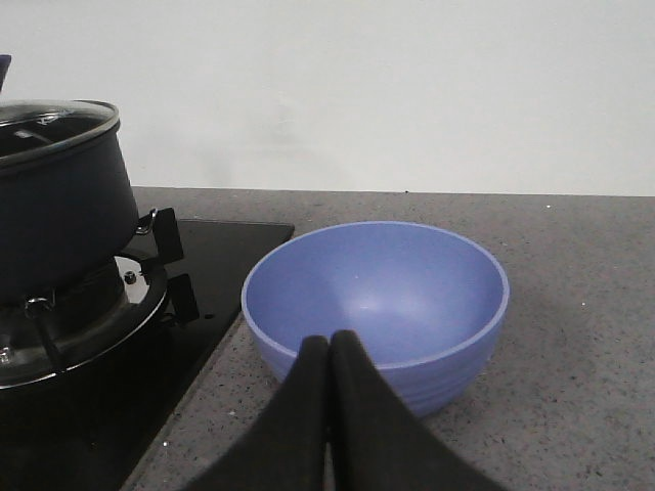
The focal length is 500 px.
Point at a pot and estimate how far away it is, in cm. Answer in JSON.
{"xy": [69, 215], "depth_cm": 31.0}
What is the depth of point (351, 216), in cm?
52.9
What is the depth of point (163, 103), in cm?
59.8
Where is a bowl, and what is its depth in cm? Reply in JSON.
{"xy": [422, 294], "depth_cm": 34.2}
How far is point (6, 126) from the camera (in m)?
0.363
